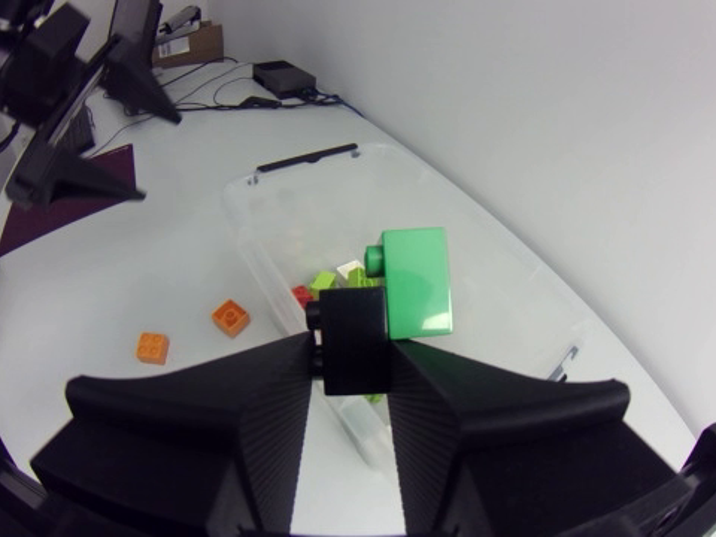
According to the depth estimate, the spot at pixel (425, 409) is 2.4in from the camera.
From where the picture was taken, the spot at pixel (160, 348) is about 12.7in away.
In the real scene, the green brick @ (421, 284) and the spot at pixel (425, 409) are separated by 1.7in, point to point.
